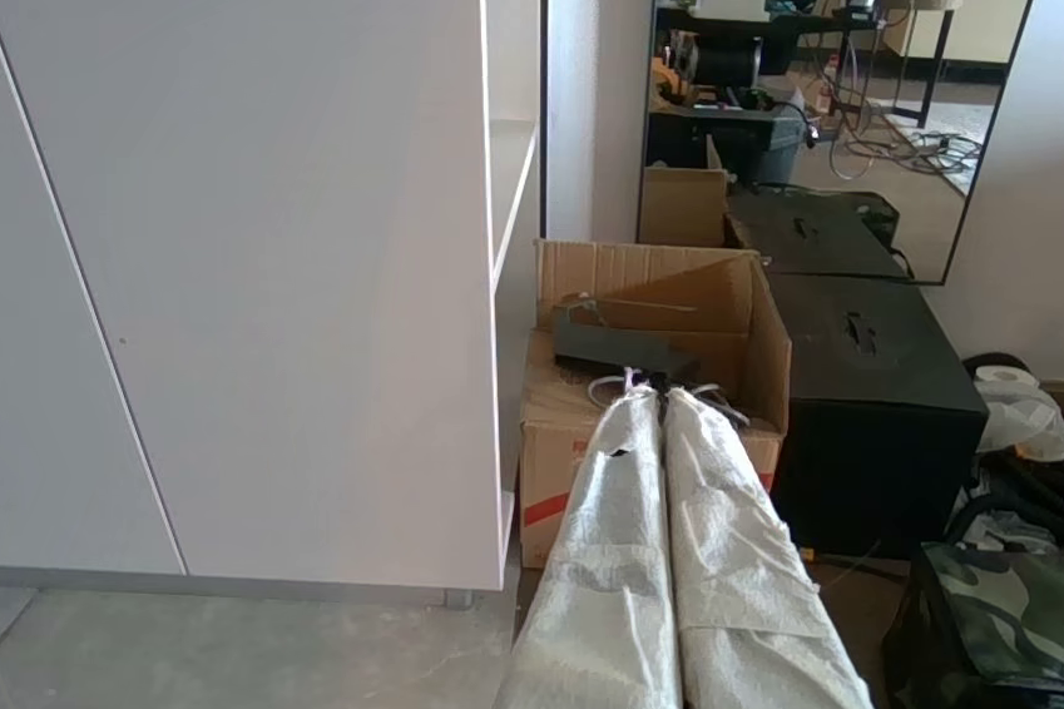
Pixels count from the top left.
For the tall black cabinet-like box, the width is 233 mm.
